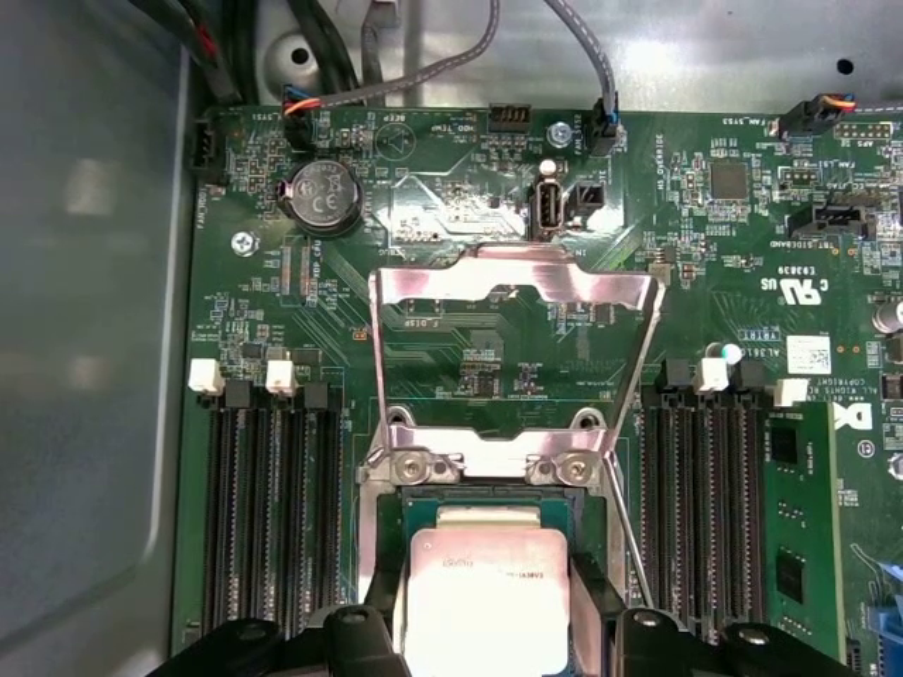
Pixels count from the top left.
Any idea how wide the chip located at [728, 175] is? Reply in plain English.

11 mm wide.

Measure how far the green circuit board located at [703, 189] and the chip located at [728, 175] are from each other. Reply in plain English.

roughly 9 mm

